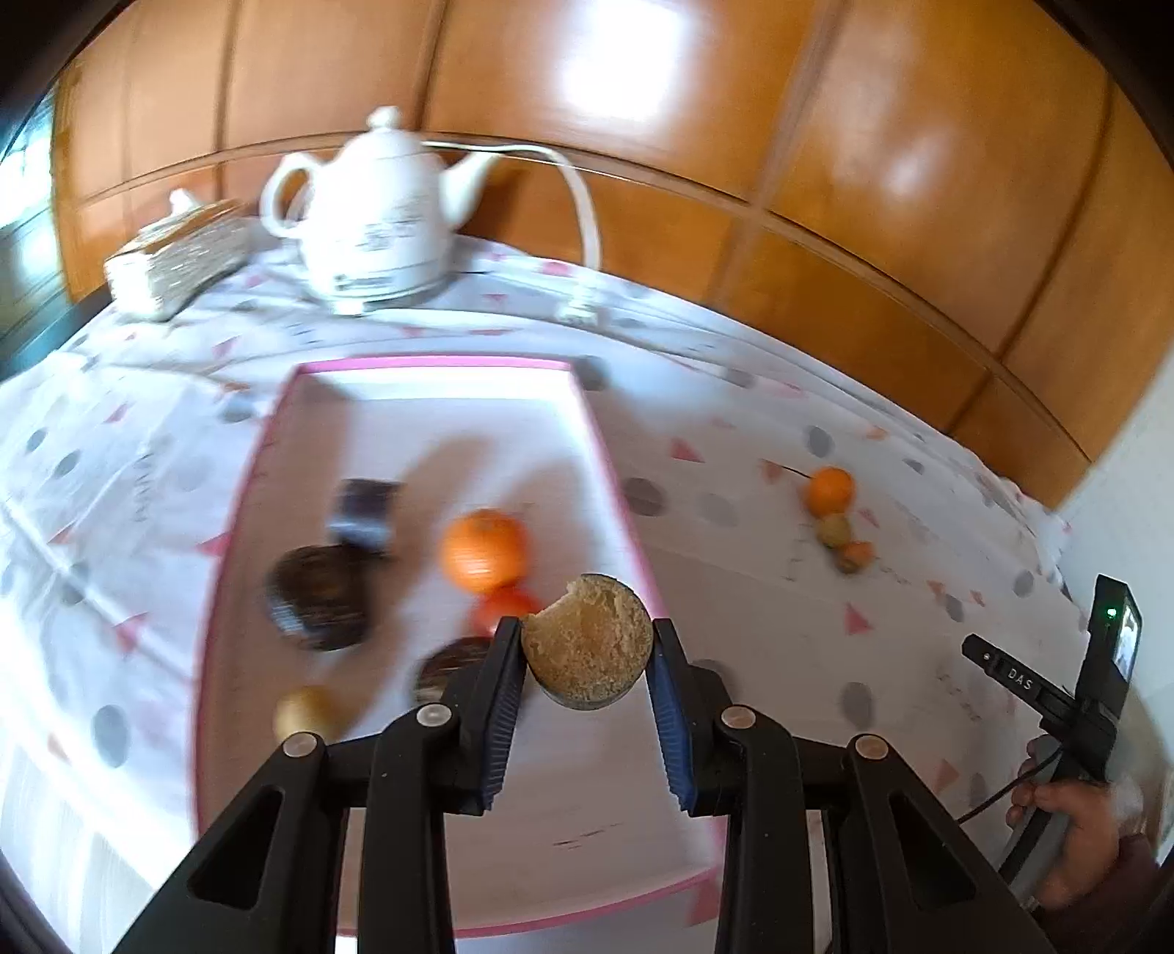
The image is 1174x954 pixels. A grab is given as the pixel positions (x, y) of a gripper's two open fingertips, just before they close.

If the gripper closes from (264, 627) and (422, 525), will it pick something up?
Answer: Yes

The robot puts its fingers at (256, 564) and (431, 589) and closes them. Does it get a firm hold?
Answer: Yes

